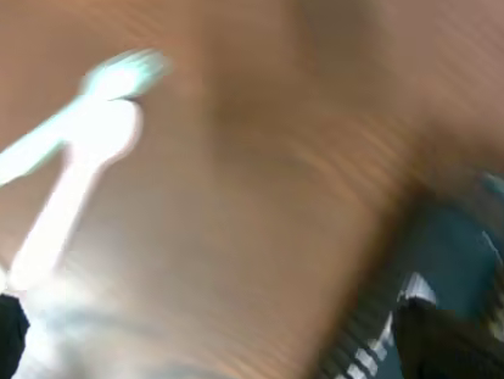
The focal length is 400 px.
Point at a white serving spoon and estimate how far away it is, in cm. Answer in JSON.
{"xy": [102, 127], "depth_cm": 32.8}
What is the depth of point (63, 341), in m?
0.320
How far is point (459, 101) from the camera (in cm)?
35.7
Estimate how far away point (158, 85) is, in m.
0.334
